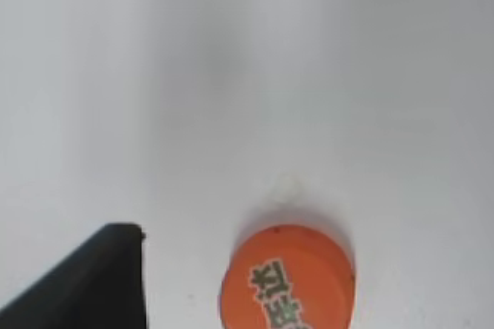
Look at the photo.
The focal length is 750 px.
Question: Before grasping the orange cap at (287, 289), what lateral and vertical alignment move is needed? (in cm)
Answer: left 1.2; down 2.1

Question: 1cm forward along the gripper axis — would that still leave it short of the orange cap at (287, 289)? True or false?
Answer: True

